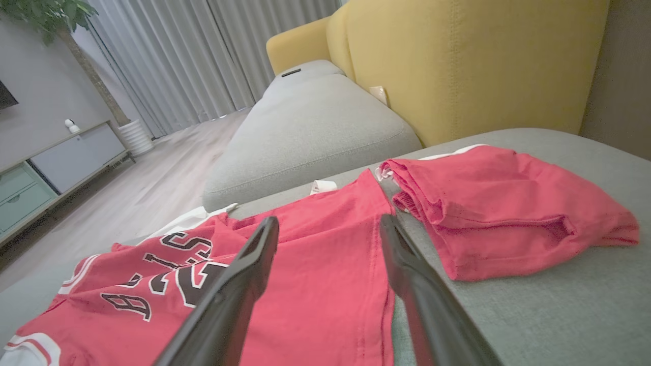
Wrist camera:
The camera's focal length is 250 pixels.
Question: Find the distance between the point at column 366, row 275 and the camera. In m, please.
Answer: 0.21m.

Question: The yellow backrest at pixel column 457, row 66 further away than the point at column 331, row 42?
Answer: No.

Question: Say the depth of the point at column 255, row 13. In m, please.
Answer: 2.95m.

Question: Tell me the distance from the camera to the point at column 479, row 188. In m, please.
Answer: 0.21m.

